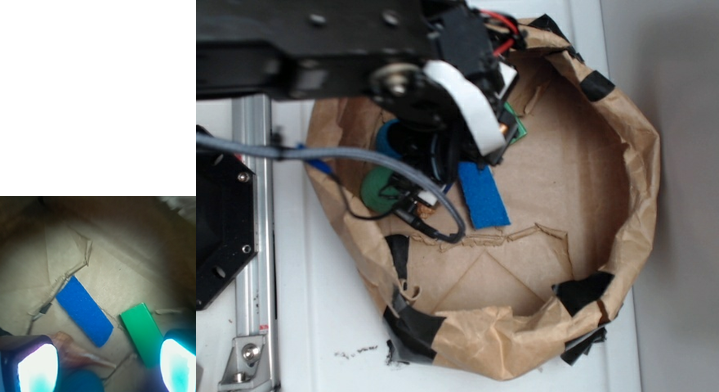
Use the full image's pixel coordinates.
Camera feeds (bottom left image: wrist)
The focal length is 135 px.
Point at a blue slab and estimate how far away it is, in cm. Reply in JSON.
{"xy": [85, 310], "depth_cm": 13.6}
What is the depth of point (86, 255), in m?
0.165
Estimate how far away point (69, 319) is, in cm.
15.0
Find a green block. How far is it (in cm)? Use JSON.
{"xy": [142, 331], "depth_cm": 14.1}
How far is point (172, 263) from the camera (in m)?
0.156
